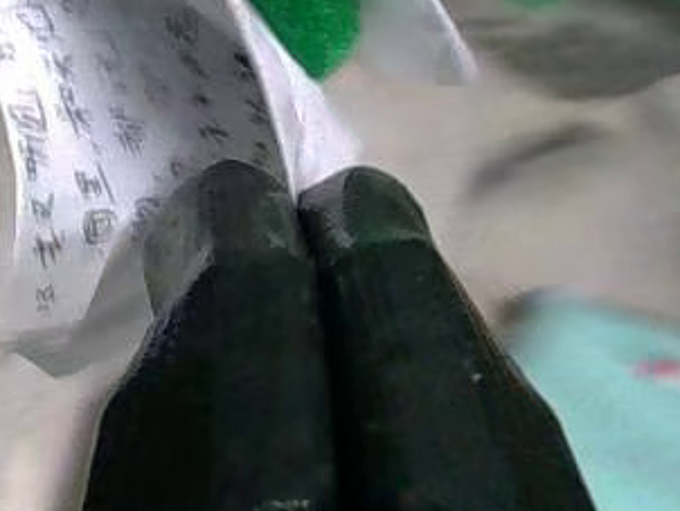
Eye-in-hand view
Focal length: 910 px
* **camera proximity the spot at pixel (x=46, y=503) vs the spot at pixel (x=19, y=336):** The spot at pixel (x=19, y=336).
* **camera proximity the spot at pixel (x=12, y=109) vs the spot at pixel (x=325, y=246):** The spot at pixel (x=325, y=246).
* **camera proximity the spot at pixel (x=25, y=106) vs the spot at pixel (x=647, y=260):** The spot at pixel (x=25, y=106).
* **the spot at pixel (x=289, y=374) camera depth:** 2.4 inches.
